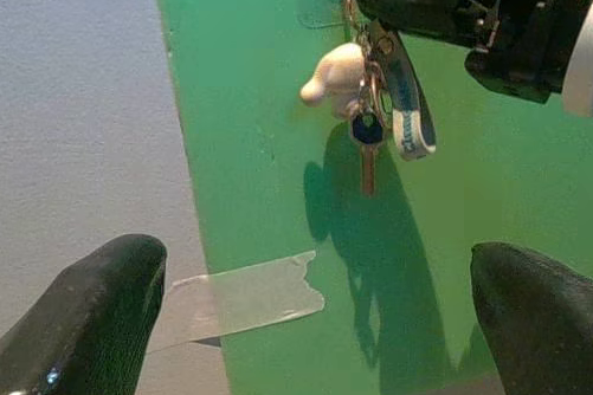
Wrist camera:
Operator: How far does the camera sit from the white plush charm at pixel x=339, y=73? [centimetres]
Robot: Approximately 24.1 centimetres.
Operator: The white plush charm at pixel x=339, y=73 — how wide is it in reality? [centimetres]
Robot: Approximately 2.5 centimetres.
